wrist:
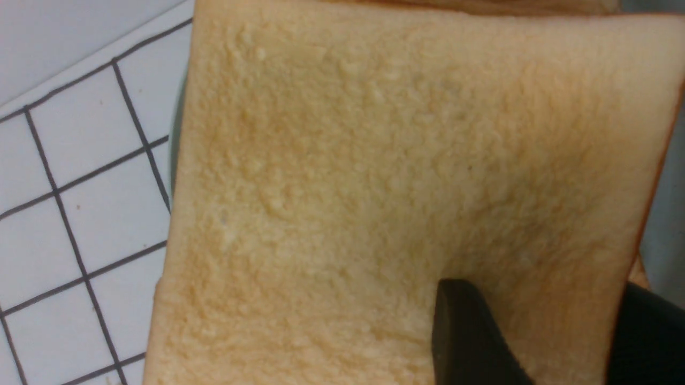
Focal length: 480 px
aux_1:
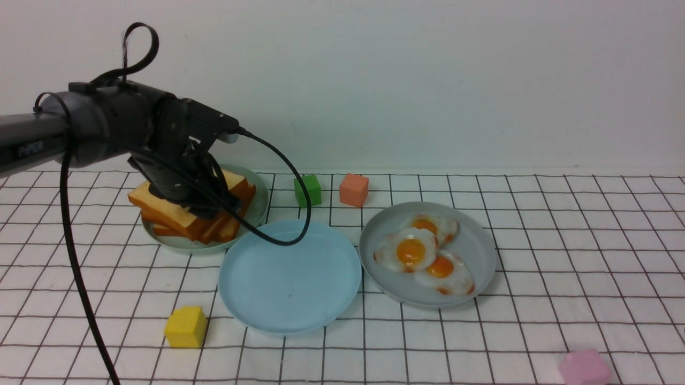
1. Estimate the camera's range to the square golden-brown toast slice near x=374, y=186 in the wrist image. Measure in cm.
About 10.7 cm.
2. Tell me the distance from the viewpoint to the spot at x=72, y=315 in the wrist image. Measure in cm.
About 21.2 cm.
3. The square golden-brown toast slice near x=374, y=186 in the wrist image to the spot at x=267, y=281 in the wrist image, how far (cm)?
About 3.4 cm.
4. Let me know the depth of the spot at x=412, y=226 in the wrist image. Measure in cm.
About 10.6 cm.
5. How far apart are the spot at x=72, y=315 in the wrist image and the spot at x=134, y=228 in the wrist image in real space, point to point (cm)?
About 4.9 cm.
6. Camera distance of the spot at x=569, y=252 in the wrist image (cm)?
About 10.3 cm.
